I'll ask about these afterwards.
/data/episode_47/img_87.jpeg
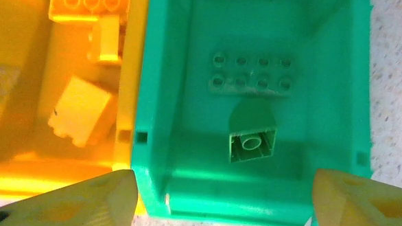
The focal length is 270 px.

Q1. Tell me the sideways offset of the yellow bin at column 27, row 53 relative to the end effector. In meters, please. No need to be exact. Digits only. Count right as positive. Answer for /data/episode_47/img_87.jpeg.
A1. -0.15

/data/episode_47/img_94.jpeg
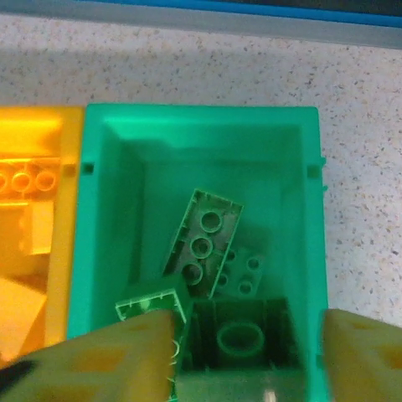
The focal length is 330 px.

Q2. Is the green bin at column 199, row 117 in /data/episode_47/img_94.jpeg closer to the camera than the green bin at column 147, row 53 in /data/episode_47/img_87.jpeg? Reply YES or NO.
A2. NO

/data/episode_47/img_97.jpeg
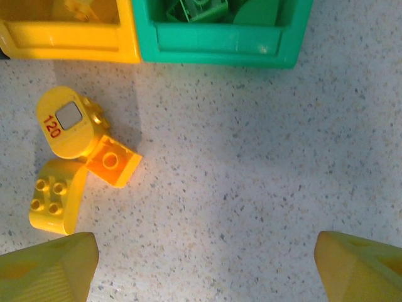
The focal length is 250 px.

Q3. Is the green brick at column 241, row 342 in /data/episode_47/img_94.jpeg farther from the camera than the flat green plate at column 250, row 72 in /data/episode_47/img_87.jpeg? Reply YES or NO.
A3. NO

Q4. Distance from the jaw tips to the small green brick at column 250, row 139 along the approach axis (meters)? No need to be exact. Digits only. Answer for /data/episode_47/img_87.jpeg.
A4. 0.09

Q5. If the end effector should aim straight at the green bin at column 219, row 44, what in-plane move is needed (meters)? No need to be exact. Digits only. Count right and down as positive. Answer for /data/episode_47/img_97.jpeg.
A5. 0.01, -0.06

